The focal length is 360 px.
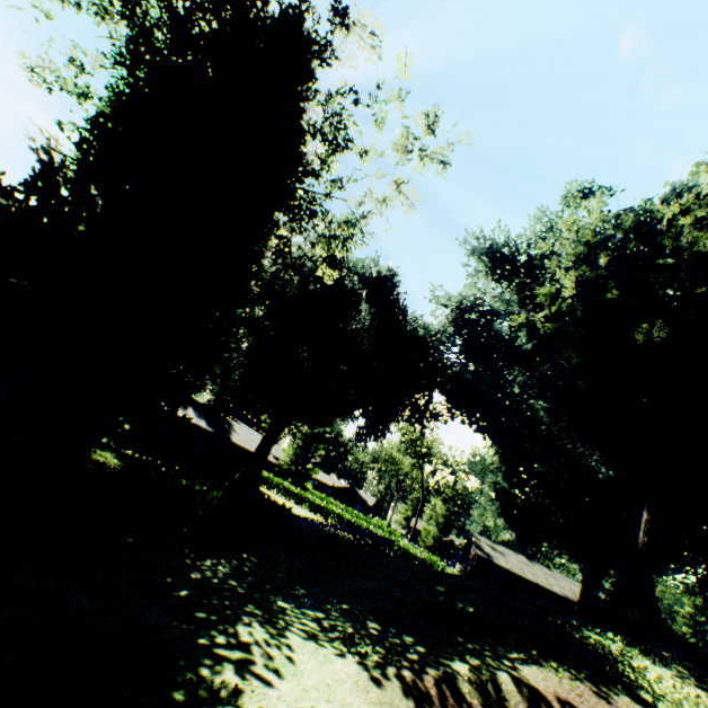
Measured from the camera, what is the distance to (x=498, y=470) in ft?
141

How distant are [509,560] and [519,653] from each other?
38.8m

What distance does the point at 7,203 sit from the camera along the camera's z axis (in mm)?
13087

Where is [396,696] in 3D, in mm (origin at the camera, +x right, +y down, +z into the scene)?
(807, 6457, 6789)

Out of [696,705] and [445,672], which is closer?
[445,672]

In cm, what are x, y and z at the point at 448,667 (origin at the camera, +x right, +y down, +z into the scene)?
(228, 757, 866)

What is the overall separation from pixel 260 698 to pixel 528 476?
125ft

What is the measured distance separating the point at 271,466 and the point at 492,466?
39.9 metres

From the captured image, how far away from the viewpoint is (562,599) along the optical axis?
132 ft

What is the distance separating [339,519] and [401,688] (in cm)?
4222

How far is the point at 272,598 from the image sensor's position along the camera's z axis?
10.6 m

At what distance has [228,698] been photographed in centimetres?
519

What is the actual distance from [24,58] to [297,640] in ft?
68.1

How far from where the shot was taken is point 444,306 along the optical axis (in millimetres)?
32160

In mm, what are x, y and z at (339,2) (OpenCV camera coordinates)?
(-387, -10036, 10333)

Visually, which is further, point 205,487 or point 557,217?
point 557,217

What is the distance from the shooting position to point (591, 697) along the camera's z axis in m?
9.40

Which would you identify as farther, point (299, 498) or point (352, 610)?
point (299, 498)

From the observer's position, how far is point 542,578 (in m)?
41.7

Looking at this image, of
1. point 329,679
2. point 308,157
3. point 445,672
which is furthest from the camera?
point 308,157

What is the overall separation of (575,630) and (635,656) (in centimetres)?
182

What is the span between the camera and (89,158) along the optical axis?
13057mm

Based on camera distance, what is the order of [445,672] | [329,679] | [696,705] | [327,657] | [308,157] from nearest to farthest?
1. [329,679]
2. [327,657]
3. [445,672]
4. [696,705]
5. [308,157]
